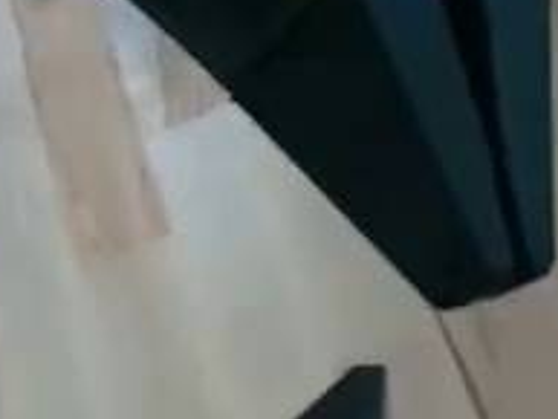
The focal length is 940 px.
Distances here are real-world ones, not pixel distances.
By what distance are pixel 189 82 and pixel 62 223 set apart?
0.08 m

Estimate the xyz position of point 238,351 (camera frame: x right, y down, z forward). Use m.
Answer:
(-0.015, 0.056, 0.374)

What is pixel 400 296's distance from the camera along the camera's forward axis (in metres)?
0.37

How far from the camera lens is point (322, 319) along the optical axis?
0.37 meters

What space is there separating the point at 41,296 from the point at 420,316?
6.20 inches

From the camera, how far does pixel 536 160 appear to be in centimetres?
9.6

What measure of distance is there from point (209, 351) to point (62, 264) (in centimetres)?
7.7

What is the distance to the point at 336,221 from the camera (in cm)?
38.6

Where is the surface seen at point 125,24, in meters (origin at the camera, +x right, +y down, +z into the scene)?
(-0.068, -0.085, 0.453)

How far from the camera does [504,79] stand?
95 millimetres

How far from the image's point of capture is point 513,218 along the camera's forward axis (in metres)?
0.10

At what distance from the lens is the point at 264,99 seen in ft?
0.35

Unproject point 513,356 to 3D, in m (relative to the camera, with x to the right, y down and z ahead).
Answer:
(0.088, 0.055, 0.345)

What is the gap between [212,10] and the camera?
4.25 inches

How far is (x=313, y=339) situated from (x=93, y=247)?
0.344ft

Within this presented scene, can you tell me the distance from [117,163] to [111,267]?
4.8 centimetres

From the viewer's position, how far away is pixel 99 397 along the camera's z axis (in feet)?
1.25
